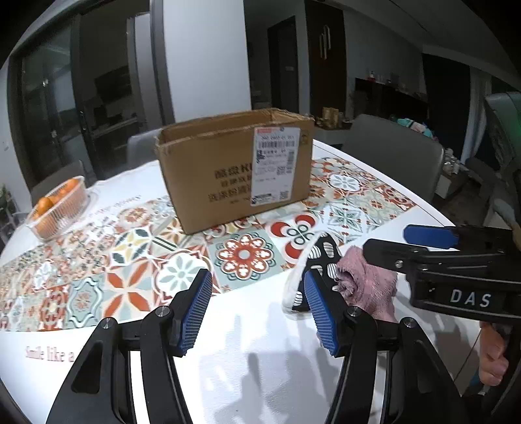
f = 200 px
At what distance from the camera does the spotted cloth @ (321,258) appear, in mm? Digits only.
193
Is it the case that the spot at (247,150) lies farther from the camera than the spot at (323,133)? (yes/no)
No
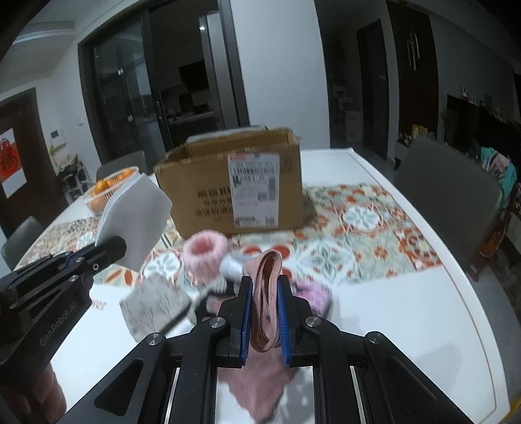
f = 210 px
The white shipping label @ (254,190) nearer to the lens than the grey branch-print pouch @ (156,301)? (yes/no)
No
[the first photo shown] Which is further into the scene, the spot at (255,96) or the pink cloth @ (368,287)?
spot at (255,96)
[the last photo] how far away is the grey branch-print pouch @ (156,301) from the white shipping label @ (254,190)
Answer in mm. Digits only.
214
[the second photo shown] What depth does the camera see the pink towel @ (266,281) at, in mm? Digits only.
123
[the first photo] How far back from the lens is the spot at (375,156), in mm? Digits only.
508
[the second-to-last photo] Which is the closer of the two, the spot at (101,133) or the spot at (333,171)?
spot at (333,171)
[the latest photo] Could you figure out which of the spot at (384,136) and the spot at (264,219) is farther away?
spot at (384,136)
